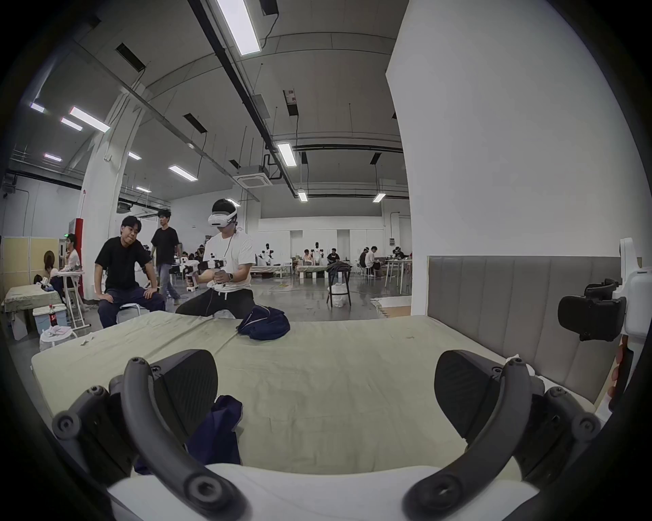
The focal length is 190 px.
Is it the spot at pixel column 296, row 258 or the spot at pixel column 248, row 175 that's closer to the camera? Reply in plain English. The spot at pixel column 248, row 175 is closest.
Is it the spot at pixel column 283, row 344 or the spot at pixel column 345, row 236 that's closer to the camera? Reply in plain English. The spot at pixel column 283, row 344 is closest.
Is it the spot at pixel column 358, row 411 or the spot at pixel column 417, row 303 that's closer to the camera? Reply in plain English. The spot at pixel column 358, row 411 is closest.
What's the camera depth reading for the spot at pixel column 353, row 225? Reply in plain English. Maybe 7.80 meters.
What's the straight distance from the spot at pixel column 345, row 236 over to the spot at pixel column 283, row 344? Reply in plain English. That's roughly 7.25 meters.
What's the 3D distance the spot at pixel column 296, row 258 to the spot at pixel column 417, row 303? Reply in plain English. Straight line: 6.47 meters.
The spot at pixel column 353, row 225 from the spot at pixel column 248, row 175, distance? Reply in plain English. Around 4.50 meters, point to point.
